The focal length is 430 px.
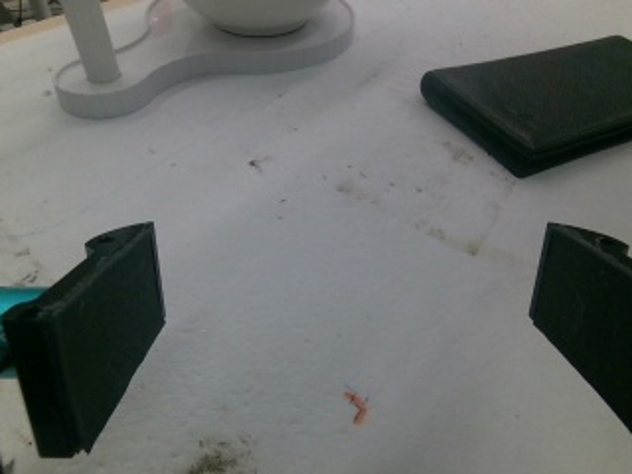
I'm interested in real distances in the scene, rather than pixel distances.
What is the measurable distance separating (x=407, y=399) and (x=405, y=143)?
15.4cm

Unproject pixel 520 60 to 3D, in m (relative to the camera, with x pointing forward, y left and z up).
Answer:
(0.296, -0.140, 0.122)

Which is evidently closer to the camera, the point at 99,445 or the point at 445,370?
the point at 99,445

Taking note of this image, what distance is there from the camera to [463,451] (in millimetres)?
135

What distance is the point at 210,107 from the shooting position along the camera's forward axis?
0.880 ft

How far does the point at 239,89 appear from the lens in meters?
0.29

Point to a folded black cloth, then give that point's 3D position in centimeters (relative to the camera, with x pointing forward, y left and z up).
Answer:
(569, 101), at (25.8, -15.2, 8.1)

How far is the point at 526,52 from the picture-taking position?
354 mm

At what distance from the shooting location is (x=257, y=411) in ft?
0.46

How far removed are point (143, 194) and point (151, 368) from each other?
0.10 meters

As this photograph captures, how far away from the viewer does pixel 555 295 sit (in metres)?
0.09

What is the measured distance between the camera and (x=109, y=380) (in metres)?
0.08

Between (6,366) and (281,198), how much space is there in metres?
0.15

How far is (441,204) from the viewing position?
0.22 meters

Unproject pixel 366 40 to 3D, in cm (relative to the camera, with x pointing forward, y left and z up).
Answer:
(35.3, -4.1, 16.2)

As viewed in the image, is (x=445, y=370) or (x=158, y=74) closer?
(x=445, y=370)

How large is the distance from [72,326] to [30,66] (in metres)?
0.31

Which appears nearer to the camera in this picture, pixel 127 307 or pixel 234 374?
pixel 127 307
